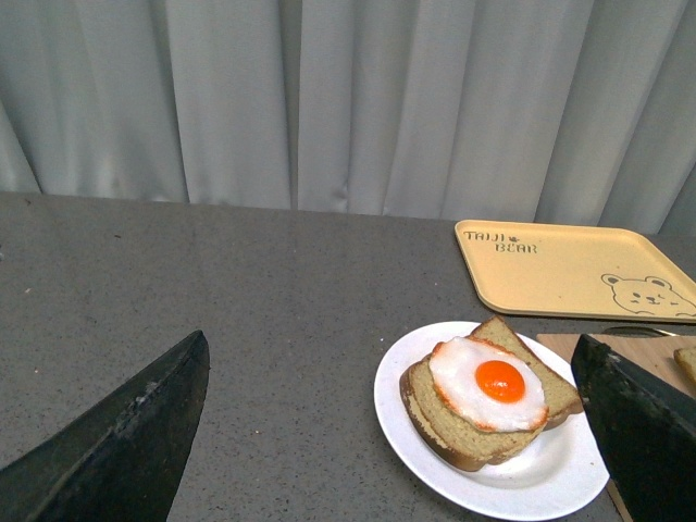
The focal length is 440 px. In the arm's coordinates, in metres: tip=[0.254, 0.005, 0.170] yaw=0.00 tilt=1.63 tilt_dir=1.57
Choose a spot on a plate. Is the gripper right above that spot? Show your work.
Plate: at (544, 483)
Where the gripper would land: below the image
Gap right in the image ≈ 0.150 m
Gap up in the image ≈ 0.140 m
Image right, in the arm's axes = (cos(yaw), sin(yaw)) = (cos(0.00), sin(0.00)) = (1.000, 0.000)
Image up, in the arm's axes = (-sin(yaw), cos(yaw)) = (0.000, 1.000)
Move = gap right * image right + gap up * image up = 0.150 * (1.000, 0.000) + 0.140 * (0.000, 1.000) = (0.150, 0.140) m
Target = tip + move = (0.254, 0.005) + (0.150, 0.140) = (0.404, 0.145) m
Distance to move = sqrt(0.150^2 + 0.140^2) = 0.205 m
Lined up (within 0.02 m)? 0.205 >= 0.02, so no
